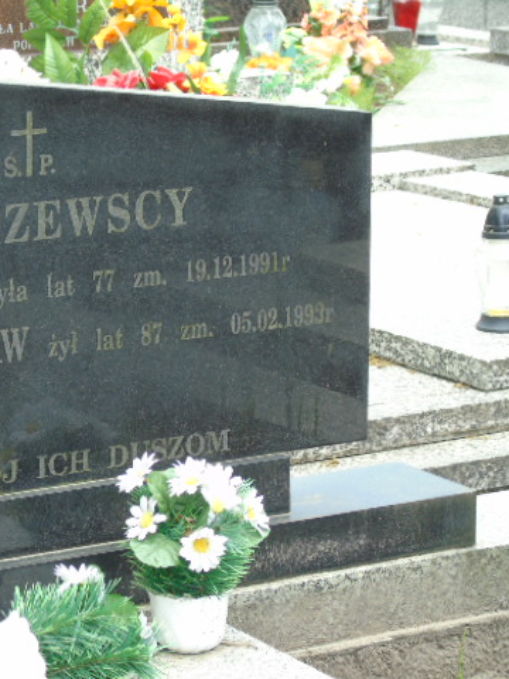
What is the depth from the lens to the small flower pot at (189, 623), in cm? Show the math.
Edge pixels: (150, 611), (228, 611)
Real size across the line of sight ~ 10.5 cm
Size in pixels = 228 - 150 = 78 px
Focal length ~ 2820 px
Distance from the camera = focal length * real size / size in pixels = 2820 * 10.5 / 78 = 379.6 cm
